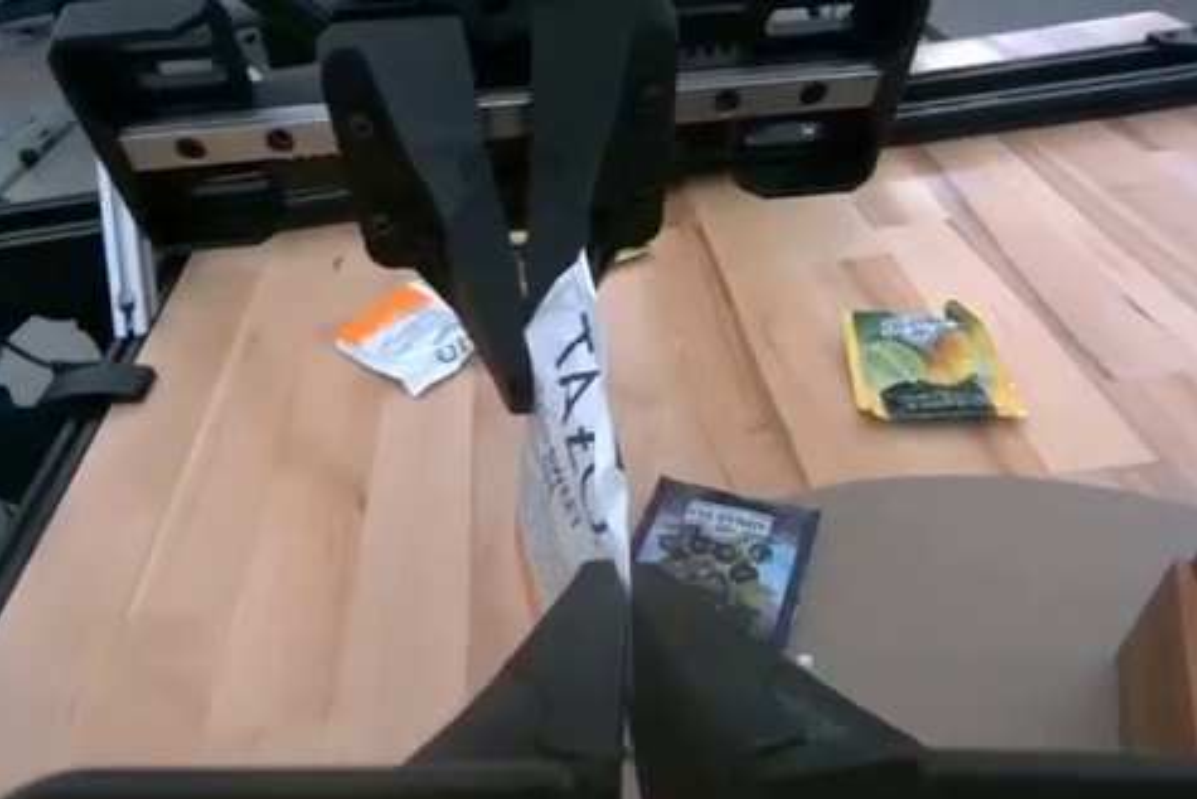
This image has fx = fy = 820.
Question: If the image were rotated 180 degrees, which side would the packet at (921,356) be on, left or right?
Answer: left

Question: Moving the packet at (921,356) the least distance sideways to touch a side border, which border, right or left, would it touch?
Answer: right

